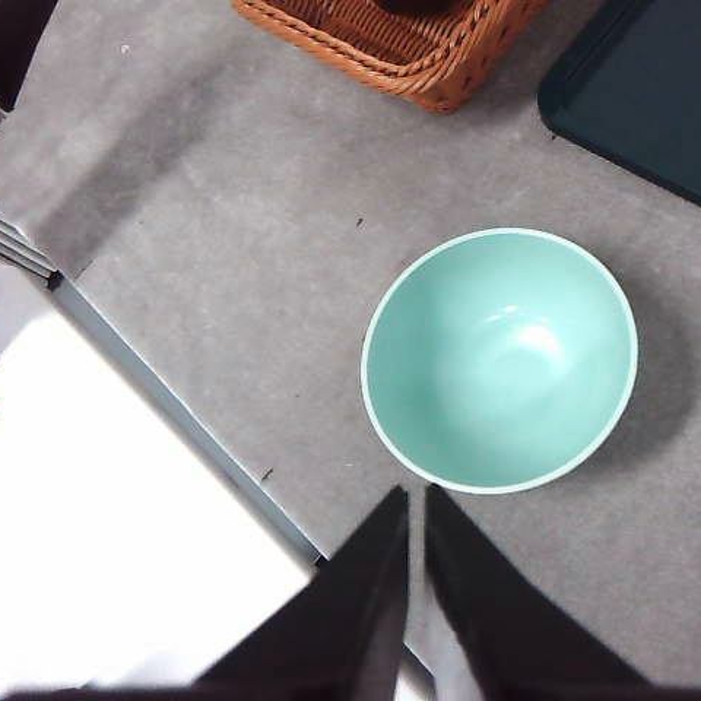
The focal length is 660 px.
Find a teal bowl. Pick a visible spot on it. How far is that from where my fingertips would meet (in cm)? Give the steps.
Where the fingertips would meet: pixel (418, 506), depth ~ 12.3 cm
Teal bowl: pixel (497, 373), depth ~ 32.8 cm
Forward = object depth - fingertip depth = 32.8 - 12.3 = 20.5 cm
Right of the fingertips ~ 4.1 cm
Down from the fingertips ~ -1.7 cm
Straight-line distance = sqrt(forward**2 + right**2 + down**2) = sqrt(20.5**2 + 4.1**2 + (-1.7)**2) = 21.0 cm
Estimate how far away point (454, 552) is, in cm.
9.4
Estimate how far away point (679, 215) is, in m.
0.330
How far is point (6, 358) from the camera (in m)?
0.459
